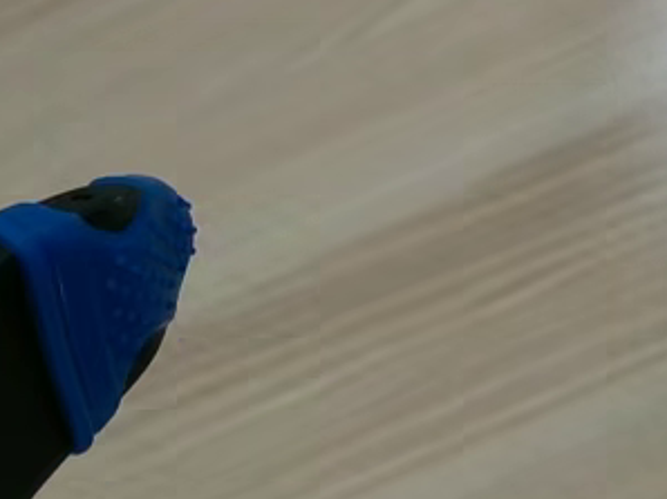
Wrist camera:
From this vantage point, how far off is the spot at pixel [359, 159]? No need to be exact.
Around 32 cm.

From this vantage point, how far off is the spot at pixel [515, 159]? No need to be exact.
Around 30 cm.

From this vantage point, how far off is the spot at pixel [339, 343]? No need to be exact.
Around 30 cm.

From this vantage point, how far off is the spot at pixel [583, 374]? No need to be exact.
Around 27 cm.

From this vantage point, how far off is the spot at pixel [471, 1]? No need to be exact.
Around 32 cm.

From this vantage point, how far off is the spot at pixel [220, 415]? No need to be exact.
Around 31 cm.

